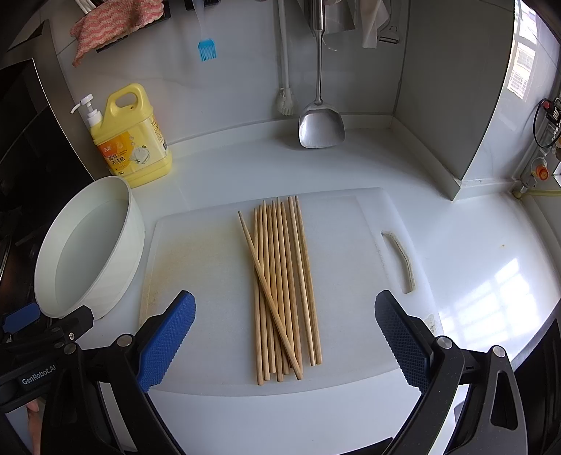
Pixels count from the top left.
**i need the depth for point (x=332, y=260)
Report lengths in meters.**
0.280m

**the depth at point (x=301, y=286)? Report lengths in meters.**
0.255m

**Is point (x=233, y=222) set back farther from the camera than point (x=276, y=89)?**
No

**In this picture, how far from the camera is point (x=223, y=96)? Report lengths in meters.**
0.401m

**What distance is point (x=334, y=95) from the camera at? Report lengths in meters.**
0.432m

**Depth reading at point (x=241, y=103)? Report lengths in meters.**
0.421m

